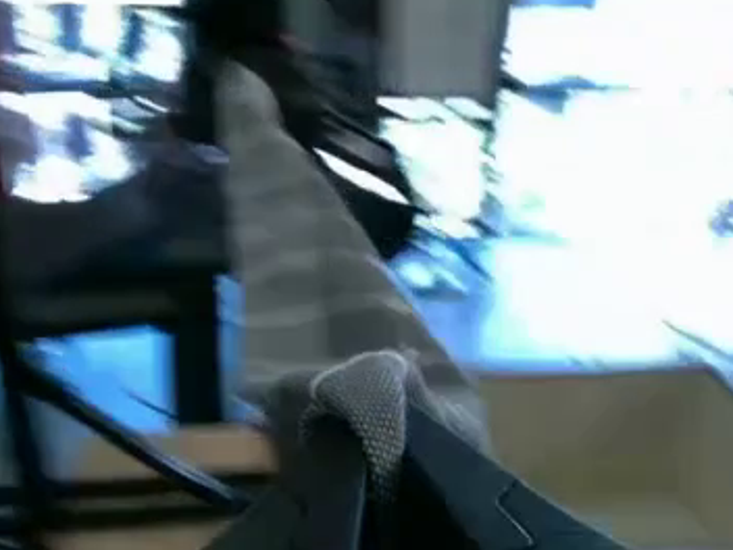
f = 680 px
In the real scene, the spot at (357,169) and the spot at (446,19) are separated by 2.81m, point to point.
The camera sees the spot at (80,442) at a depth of 0.95m.
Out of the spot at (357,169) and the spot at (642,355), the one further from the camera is the spot at (642,355).
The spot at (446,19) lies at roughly 3.10m from the camera.
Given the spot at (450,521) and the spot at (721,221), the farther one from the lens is the spot at (721,221).
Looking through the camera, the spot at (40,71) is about 2.86m away.
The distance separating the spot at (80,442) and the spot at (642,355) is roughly 2.50m.
